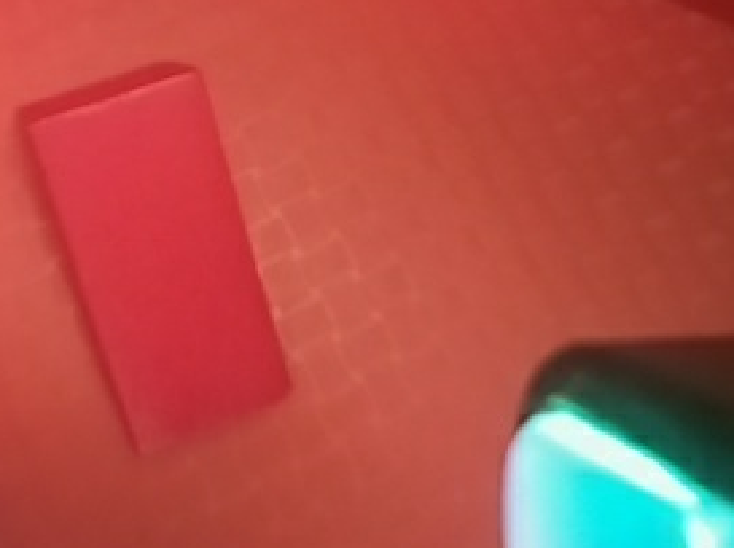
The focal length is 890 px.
Query: What's the camera-distance offset of point (695, 304) beyond point (71, 511) in cm?
Result: I'd say 3.4 centimetres.
Query: depth of the red rectangle at (154, 253)
Report lengths in cm.
Result: The camera is 14.0 centimetres from the red rectangle at (154, 253).
Query: Estimate the real-world distance between point (412, 30) and point (695, 304). Report lengths in cm.
Result: Best guess: 7.5 centimetres.
Query: Please determine how far apart the red rectangle at (154, 253) and point (71, 511) are. Report lengths in cm.
Result: Just about 4.7 centimetres.
Query: How far away from the viewer does point (412, 30) sit in cm?
Result: Point (412, 30) sits about 17.0 centimetres away.
